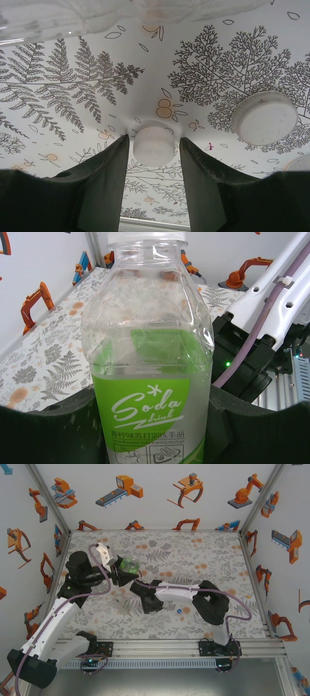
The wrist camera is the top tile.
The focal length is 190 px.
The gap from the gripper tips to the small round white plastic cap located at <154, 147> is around 11 mm.
